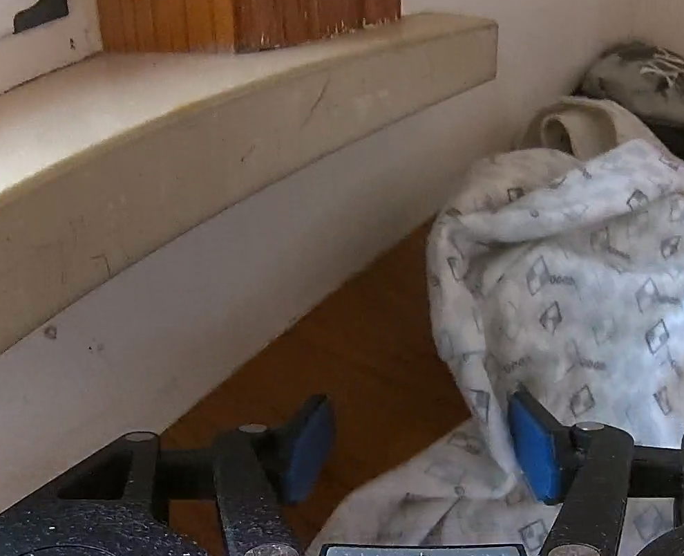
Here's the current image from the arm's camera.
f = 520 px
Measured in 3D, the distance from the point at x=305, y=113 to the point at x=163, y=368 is 9 centimetres.
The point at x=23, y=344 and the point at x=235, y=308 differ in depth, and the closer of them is the point at x=23, y=344.
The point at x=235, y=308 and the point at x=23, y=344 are 8 centimetres apart.
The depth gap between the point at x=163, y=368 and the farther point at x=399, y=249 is 9 centimetres.
